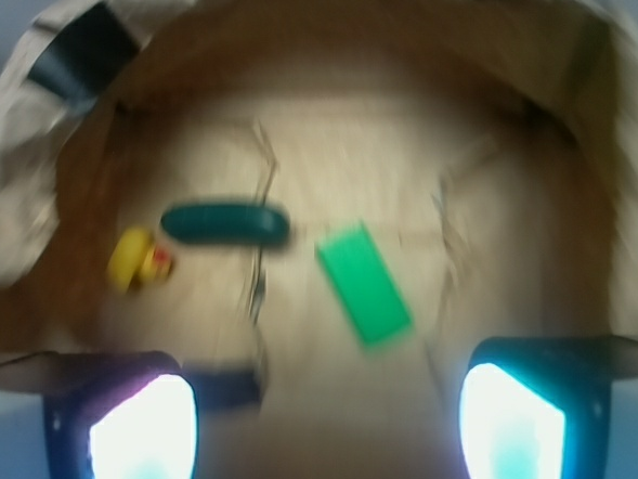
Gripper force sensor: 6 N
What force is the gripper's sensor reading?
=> 6 N
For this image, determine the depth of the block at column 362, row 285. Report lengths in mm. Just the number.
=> 198
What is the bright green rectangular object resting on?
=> It is resting on the brown, cardboard-like bottom of the box.
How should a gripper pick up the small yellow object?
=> Gently, with a light squeeze from both sides
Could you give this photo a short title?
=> Small colorful objects in a cardboard box
